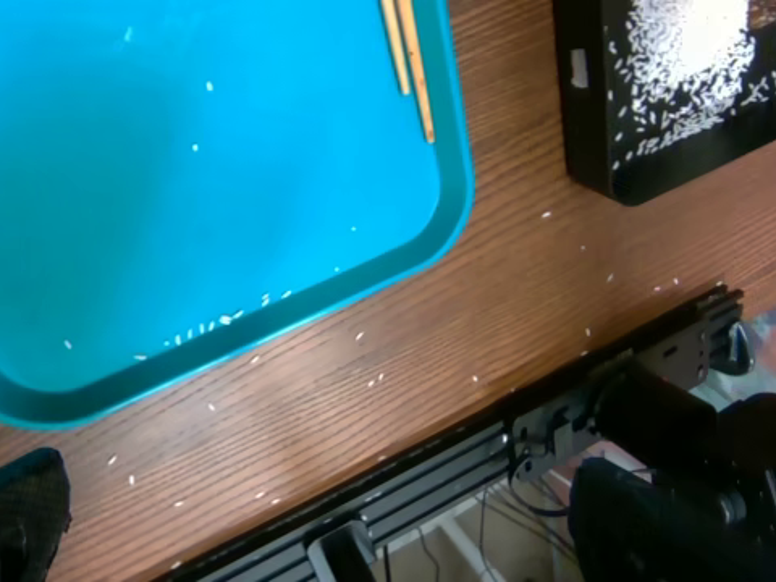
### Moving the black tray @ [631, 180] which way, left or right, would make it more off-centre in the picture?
right

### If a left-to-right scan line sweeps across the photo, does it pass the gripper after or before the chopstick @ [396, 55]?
before

